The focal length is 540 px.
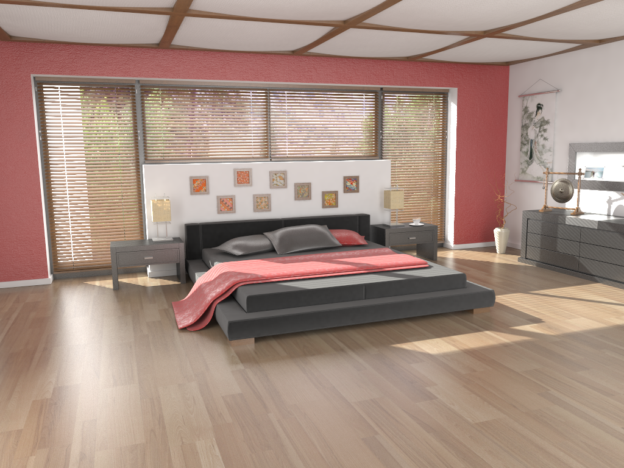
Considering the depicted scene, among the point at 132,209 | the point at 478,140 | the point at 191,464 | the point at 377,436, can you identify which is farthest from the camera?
the point at 478,140

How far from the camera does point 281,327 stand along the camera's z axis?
3.78 metres

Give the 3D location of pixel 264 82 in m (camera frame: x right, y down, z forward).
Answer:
(-0.54, -1.72, 6.15)

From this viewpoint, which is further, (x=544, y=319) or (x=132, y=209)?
(x=132, y=209)

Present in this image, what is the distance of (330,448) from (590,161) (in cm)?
529

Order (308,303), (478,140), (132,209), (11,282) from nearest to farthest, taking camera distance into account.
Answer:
(308,303)
(11,282)
(132,209)
(478,140)

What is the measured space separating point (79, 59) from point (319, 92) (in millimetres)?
2674

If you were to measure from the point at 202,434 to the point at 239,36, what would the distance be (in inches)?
137

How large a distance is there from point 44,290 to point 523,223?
5215mm

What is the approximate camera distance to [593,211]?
6.02 m

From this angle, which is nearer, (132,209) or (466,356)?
(466,356)

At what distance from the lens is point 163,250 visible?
540 centimetres

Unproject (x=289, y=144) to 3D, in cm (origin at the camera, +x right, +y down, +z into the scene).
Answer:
(-27, -106, 645)

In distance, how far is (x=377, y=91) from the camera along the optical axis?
6.77 metres

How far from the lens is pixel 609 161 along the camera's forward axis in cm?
608

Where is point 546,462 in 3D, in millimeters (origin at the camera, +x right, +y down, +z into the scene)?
(992, 966, 2281)

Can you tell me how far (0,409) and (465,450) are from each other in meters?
2.35

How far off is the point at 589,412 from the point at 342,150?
4.53m

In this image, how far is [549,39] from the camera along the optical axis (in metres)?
5.25

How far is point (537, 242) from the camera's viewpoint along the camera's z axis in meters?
6.10

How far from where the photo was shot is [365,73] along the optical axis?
6.46m

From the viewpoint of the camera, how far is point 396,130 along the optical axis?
690cm

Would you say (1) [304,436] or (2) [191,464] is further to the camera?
(1) [304,436]
